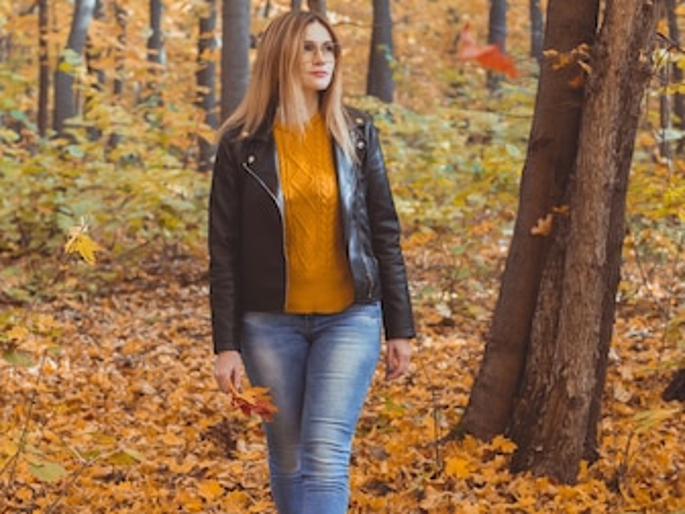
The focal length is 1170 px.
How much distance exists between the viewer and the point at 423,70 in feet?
105

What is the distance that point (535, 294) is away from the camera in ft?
18.2

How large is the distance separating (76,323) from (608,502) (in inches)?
220

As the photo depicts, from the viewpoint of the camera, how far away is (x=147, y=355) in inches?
334

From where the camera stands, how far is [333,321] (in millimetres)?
3777

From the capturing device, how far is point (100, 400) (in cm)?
719

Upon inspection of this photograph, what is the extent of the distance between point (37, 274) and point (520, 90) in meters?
5.82

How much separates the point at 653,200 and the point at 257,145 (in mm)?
4243

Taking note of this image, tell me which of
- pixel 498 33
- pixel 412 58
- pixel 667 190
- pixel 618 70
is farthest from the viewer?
pixel 412 58

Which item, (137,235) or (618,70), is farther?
(137,235)

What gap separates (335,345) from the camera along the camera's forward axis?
375 cm

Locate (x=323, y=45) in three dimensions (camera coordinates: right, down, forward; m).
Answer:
(-0.06, -0.69, 3.83)

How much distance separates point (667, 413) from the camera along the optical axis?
4.14 meters

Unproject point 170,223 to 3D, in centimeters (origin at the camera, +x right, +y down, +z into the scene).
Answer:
(-163, -32, 1102)

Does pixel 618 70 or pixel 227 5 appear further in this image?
pixel 227 5

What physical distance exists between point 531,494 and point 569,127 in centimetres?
166

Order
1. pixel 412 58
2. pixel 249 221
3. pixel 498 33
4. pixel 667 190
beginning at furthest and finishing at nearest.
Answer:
pixel 412 58
pixel 498 33
pixel 667 190
pixel 249 221

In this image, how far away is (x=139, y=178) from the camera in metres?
10.9

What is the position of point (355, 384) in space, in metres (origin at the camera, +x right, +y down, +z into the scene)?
(0.04, 0.41, 3.78)

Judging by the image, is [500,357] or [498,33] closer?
[500,357]

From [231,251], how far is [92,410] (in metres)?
3.44

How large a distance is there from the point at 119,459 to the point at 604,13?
2.87 meters

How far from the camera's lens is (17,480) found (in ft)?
18.0
